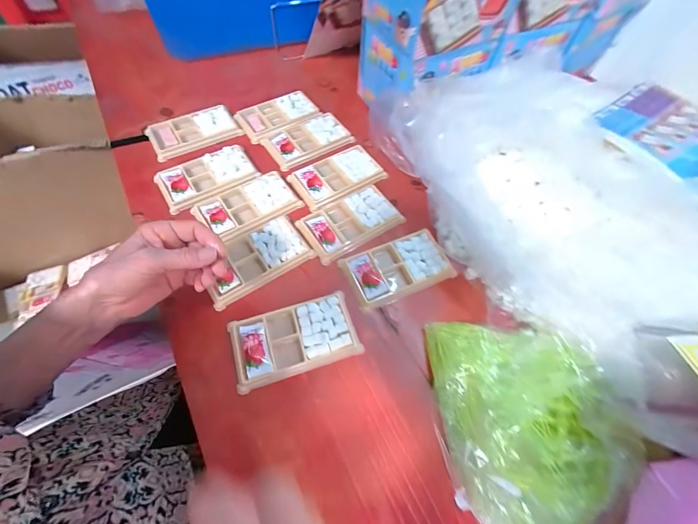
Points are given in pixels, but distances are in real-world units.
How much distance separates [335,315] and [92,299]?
0.739 feet

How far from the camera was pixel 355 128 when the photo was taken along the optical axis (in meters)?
0.596

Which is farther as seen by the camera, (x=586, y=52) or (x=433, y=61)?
(x=586, y=52)

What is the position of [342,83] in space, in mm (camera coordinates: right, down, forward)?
(-13, -335, 576)

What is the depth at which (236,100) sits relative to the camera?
0.620 metres

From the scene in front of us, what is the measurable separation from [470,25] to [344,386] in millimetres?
495

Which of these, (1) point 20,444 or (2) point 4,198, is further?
(2) point 4,198

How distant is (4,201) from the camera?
0.604 m

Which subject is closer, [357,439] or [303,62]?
[357,439]

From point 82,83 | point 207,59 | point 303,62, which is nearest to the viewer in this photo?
point 207,59

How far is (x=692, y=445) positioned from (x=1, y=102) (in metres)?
1.934

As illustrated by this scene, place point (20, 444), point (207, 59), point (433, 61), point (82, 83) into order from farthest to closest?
point (82, 83)
point (207, 59)
point (433, 61)
point (20, 444)

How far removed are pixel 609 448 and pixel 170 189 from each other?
0.580 metres

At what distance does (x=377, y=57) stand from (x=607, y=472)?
59.5 centimetres

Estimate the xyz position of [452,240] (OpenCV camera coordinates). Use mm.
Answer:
(144, -30, 424)

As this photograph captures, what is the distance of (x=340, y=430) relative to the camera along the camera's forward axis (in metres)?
0.315

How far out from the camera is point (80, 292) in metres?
0.249

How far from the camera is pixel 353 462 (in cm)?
30.4

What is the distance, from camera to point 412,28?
39.8 cm

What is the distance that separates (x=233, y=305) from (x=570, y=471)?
380 mm

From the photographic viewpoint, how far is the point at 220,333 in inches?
13.82

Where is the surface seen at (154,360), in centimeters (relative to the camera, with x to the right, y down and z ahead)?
(-39.1, 19.7, 61.5)

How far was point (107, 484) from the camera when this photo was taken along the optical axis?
11.41 inches
